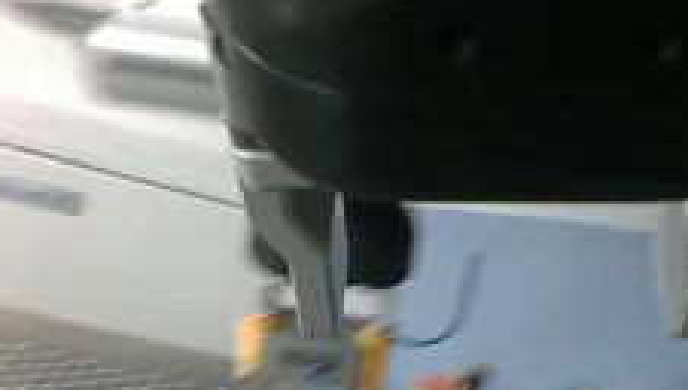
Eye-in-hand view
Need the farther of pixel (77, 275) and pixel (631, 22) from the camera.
pixel (77, 275)
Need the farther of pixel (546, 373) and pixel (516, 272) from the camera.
pixel (516, 272)
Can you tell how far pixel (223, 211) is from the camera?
109.3 cm
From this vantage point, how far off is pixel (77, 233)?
109.4 cm
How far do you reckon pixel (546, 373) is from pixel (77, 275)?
56.3 cm
